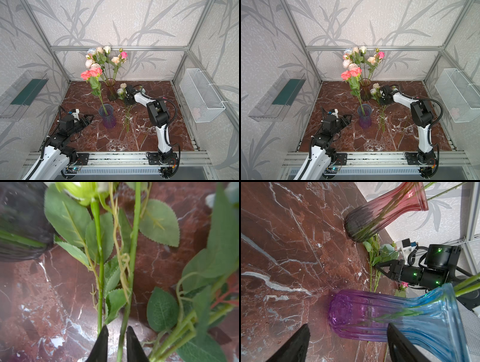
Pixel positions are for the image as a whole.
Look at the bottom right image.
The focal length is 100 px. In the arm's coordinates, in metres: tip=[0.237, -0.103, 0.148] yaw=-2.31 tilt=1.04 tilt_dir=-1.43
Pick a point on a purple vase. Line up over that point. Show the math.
Purple vase: at (375, 319)
Going straight down, the gripper lands at: (290, 316)
Gap right in the picture ≈ 0.093 m
Gap up in the picture ≈ -0.004 m
Picture right, in the arm's axes = (cos(yaw), sin(yaw)) = (cos(-2.31), sin(-2.31)) = (-0.674, -0.739)
Picture up, in the arm's axes = (-sin(yaw), cos(yaw)) = (0.739, -0.674)
Move = gap right × picture right + gap up × picture up = 0.093 × (-0.674, -0.739) + (-0.004) × (0.739, -0.674) = (-0.066, -0.066) m
Target = tip + move = (0.237, -0.103) + (-0.066, -0.066) = (0.171, -0.169) m
Length of the move = √((-0.066)² + (-0.066)²) = 0.093 m
Lined up before the move (within 0.02 m)? 0.093 ≥ 0.02, so no
